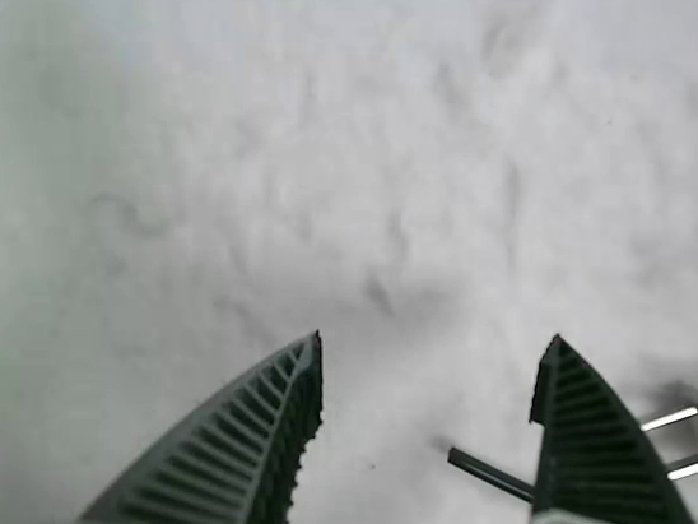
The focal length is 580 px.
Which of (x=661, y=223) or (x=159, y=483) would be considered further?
(x=661, y=223)

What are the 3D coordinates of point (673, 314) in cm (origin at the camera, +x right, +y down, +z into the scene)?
(7.3, 1.2, 13.2)

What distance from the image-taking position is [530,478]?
0.14 meters

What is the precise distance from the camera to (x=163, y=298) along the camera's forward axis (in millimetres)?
147

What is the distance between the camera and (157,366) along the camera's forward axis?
14.8cm

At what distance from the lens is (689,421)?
128mm

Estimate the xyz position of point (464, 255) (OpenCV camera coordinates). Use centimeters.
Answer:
(2.7, -0.2, 13.7)

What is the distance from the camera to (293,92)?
0.14 meters

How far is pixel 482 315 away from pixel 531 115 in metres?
0.05

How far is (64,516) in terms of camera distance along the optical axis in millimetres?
154

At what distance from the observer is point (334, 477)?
0.472 ft

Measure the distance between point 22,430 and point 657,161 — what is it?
17.1cm

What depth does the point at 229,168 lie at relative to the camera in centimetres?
14.3

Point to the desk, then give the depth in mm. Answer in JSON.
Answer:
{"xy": [329, 131], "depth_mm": 139}

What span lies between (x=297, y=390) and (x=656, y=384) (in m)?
0.08

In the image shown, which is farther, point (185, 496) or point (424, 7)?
point (424, 7)

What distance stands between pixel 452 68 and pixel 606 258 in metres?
0.06

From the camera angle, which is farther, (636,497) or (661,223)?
(661,223)
